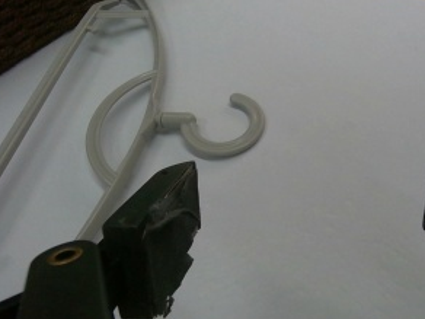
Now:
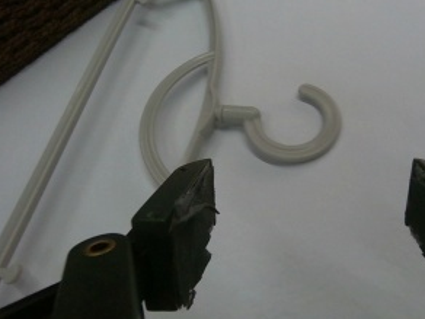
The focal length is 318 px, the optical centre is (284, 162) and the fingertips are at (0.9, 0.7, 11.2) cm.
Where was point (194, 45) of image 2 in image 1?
[140, 66]
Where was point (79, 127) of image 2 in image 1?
[29, 138]
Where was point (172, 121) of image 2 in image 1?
[118, 129]
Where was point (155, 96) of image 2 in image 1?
[101, 109]
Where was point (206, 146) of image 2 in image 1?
[147, 148]
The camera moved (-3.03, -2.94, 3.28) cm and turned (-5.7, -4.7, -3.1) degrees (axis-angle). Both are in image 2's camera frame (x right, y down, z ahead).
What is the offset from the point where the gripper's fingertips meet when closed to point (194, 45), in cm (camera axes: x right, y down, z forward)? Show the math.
Match in image 1: (140, 66)
Lens distortion: small
Corrected for the turn = (140, 66) rotated by (5.7, 4.7, 3.1) degrees = (172, 27)
Parallax in x = 172 - 194 = -22 px
Pixels from centre = 172 - 284 = -112 px
Depth = (focal length * move right - pixels from centre * move ahead) / parallax = (318 * (-3.03) - (-112) * 3.28) / (-22) = (-963.54 - (-367.36)) / (-22) = -596.18 / (-22) = 27.1 cm
Right of the camera = (x - centre x) * depth / focal length = (194 - 284) * 27.1 / 318 = -7.7 cm
Down from the camera = (y - centre y) * depth / focal length = (45 - 162) * 27.1 / 318 = -10.0 cm
From the fingertips = (right, down, depth) - fingertips = (-7.7, -10.0, 27.1) - (0.9, 0.7, 11.2) = (-8.6, -10.7, 15.9) cm
Between the fingers? no
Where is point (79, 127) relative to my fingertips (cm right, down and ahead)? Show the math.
Match in image 1: (29, 138)
Lens distortion: small
Corrected for the turn = (29, 138) rotated by (5.7, 4.7, 3.1) degrees = (69, 96)
Parallax in y = 96 - 127 = -31 px
Pixels from centre = 96 - 162 = -66 px
Depth = (focal length * move down - pixels from centre * move ahead) / parallax = (318 * (-2.94) - (-66) * 3.28) / (-31) = (-934.92 - (-216.48)) / (-31) = -718.44 / (-31) = 23.2 cm
Right of the camera ≈ -15.2 cm
Down from the camera ≈ -2.6 cm
From the fingertips = (right, down, depth) - fingertips = (-15.2, -2.6, 23.2) - (0.9, 0.7, 11.2) = (-16.1, -3.3, 12.0) cm
Between the fingers? no
